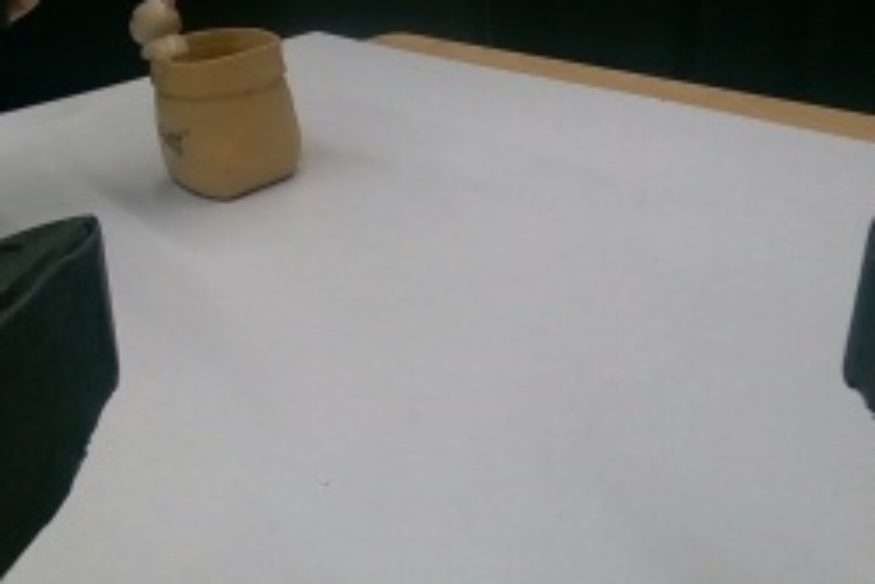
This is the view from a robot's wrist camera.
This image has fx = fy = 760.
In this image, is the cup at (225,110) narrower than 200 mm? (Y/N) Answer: Y
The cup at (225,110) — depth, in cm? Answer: Around 39 cm.
